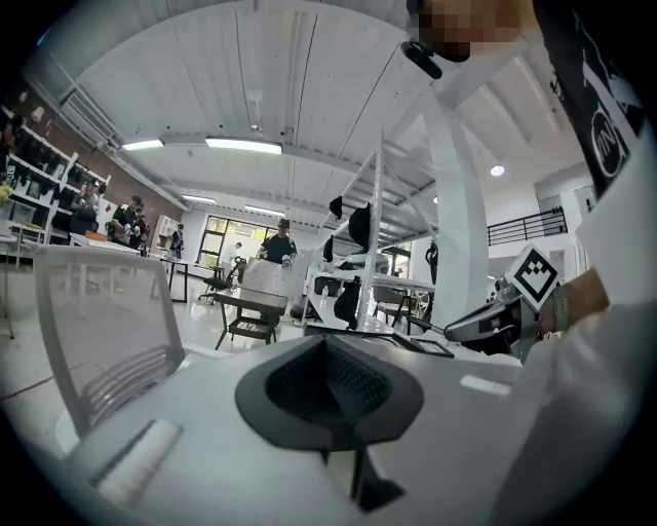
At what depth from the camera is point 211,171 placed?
2968mm

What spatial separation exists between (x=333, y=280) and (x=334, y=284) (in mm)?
62

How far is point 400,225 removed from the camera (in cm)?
111.3

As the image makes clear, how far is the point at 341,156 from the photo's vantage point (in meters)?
2.31

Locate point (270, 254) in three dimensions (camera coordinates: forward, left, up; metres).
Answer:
(2.365, 0.846, 0.091)

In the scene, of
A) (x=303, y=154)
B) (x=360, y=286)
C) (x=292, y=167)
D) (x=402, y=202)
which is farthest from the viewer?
(x=292, y=167)

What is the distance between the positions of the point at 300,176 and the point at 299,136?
3.565 feet

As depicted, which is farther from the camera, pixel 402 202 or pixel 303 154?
pixel 303 154

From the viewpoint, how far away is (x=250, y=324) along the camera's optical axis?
5.189 feet

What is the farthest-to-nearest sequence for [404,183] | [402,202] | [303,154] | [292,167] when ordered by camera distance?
[292,167]
[303,154]
[402,202]
[404,183]

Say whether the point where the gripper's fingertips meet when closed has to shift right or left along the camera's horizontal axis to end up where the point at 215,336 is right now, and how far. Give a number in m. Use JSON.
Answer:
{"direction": "left", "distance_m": 1.387}

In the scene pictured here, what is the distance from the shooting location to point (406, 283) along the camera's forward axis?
33.23 inches

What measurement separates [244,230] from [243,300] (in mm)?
3874

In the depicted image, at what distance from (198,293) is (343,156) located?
427.7 centimetres

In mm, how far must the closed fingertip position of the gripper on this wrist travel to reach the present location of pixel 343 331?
295

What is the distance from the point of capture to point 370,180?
1.28m

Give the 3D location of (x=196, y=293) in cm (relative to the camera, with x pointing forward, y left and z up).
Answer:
(302.7, 302.3, -79.1)

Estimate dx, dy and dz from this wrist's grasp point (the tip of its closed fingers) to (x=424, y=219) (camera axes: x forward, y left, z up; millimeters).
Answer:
(759, -628, 312)

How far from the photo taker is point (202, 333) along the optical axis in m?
1.55

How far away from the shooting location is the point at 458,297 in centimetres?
63.2

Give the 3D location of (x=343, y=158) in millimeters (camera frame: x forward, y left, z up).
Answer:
(2351, -325, 1723)

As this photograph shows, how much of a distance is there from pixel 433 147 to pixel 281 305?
1.83m

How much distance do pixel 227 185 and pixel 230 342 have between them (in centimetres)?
400.2

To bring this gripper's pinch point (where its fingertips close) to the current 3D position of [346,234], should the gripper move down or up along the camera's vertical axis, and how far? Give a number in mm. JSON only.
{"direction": "up", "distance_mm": 322}

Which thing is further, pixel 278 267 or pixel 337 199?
pixel 278 267

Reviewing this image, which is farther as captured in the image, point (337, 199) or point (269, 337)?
point (337, 199)

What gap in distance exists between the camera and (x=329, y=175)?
287.2 centimetres
